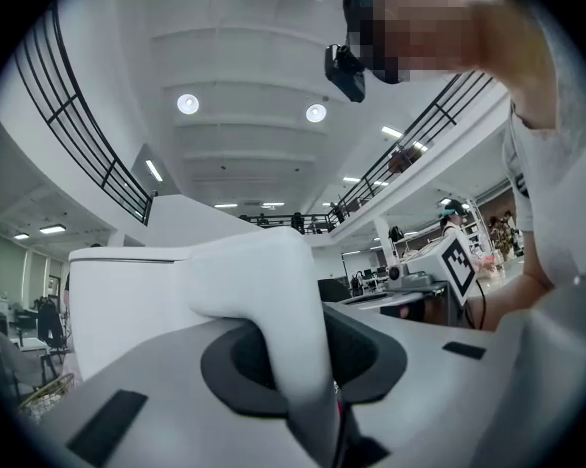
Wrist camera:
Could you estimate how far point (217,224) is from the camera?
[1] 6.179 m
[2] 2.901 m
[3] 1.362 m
[2]

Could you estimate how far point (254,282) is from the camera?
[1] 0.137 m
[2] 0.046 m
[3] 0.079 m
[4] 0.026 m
[3]

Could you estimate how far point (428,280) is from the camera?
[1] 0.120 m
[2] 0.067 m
[1]

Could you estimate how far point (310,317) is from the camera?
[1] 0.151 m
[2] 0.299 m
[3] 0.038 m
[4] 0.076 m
[4]

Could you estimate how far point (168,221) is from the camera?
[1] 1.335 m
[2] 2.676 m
[2]

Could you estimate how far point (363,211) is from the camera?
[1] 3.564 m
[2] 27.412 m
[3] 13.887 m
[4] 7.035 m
[1]

